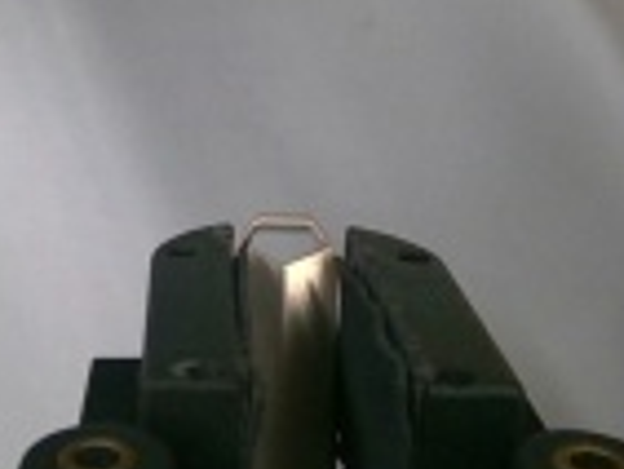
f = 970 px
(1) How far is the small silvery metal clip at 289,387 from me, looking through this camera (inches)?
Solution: The small silvery metal clip at 289,387 is at a depth of 3.6 in.
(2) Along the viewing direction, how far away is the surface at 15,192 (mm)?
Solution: The surface at 15,192 sits 167 mm from the camera.
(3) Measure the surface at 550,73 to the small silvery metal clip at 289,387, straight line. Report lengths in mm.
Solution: distance from the surface at 550,73 to the small silvery metal clip at 289,387 is roughly 110 mm
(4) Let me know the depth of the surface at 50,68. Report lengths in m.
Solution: Looking through the camera, the surface at 50,68 is about 0.177 m away.
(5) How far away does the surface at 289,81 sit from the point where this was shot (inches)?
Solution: The surface at 289,81 has a depth from the camera of 7.0 in.
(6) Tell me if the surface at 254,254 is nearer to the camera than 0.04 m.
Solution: nope
